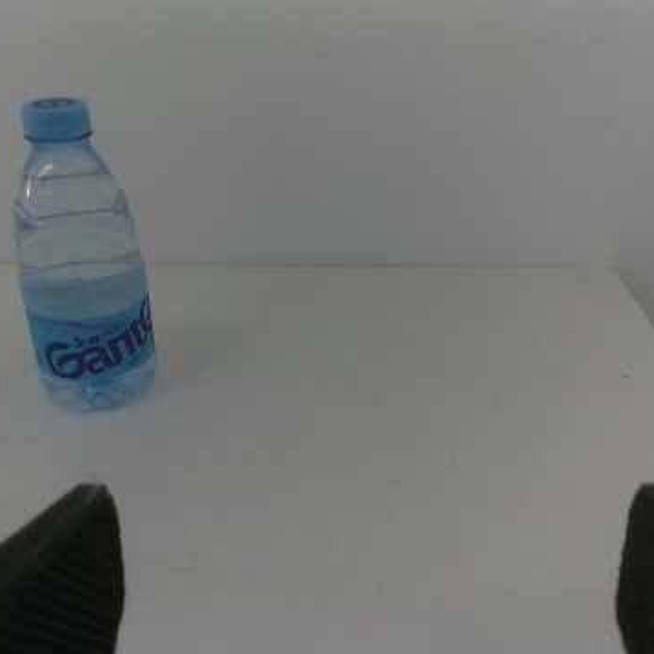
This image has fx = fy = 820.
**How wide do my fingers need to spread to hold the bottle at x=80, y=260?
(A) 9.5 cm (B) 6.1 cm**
B

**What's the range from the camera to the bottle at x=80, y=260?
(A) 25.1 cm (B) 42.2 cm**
B

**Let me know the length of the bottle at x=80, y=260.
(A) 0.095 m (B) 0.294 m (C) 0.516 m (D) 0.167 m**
D

